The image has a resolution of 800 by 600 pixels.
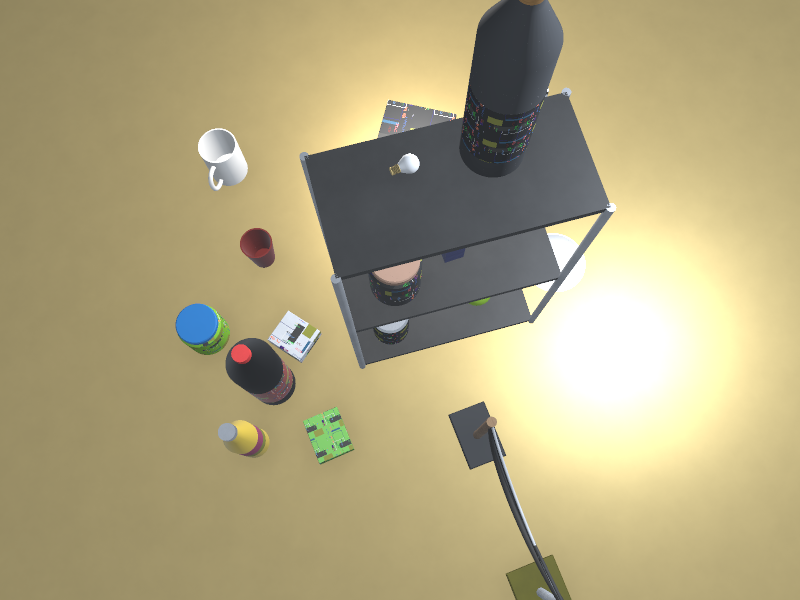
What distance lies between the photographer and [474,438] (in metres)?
1.39

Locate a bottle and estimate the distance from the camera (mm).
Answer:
(244, 438), 1236 mm

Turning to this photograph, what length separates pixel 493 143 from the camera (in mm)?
829

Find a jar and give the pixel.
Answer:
(202, 329)

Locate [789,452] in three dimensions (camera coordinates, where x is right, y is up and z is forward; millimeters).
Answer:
(780, -305, 1390)

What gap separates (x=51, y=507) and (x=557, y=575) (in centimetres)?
99.3

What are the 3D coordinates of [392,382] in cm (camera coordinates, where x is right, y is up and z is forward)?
(-1.5, -17.0, 143.3)

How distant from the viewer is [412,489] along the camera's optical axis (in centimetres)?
137.4

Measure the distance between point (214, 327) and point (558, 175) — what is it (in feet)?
2.50

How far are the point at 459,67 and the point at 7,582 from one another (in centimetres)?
144.3

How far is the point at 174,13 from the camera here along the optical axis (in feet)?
5.54

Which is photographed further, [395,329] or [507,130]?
[395,329]

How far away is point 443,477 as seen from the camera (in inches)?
54.33

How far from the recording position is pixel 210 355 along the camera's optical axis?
1.45 metres

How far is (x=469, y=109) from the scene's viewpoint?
0.81m

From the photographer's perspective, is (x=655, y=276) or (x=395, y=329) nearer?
(x=395, y=329)

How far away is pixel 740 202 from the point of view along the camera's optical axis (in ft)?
5.05

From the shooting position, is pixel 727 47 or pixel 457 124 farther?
pixel 727 47

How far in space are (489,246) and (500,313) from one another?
298mm
